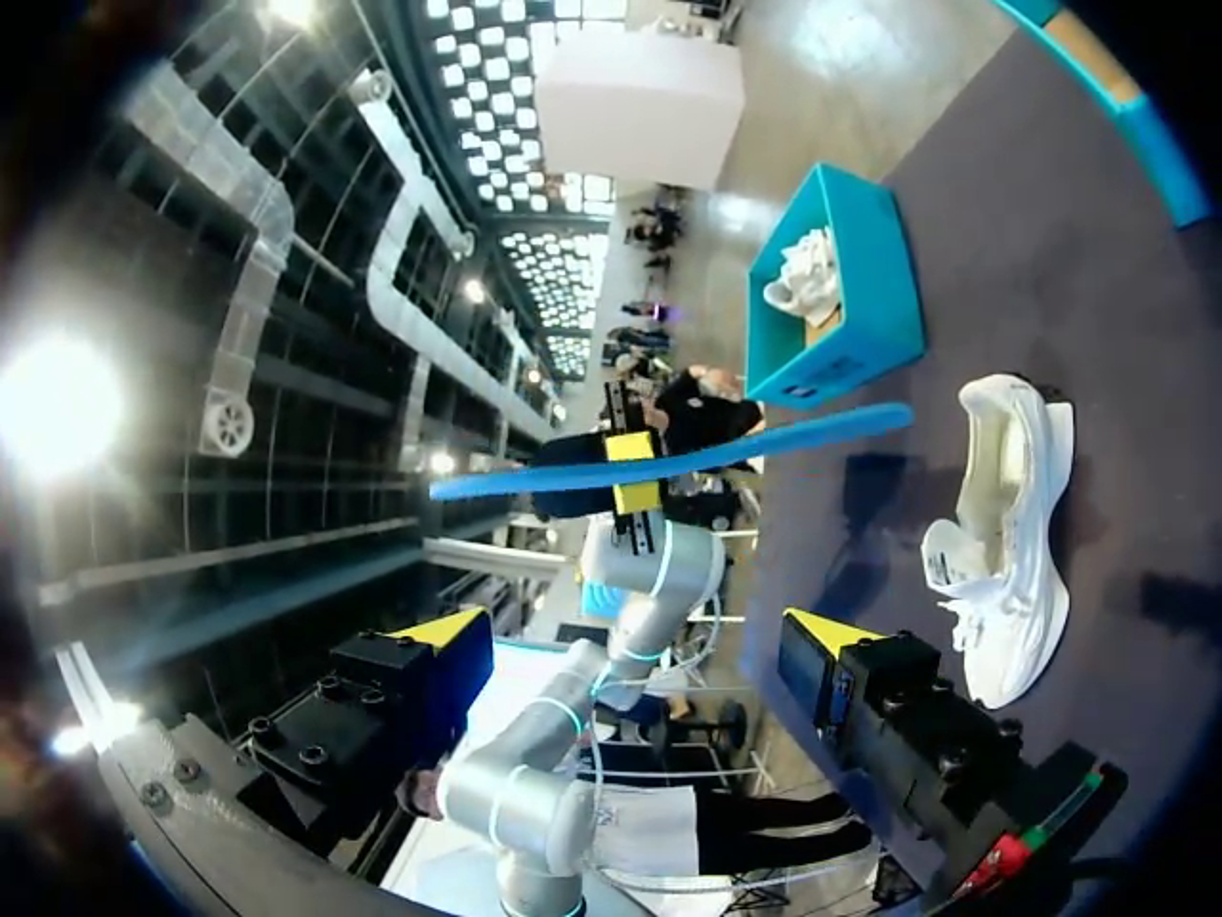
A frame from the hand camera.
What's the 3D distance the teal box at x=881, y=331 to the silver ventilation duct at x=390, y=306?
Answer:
642.8 cm
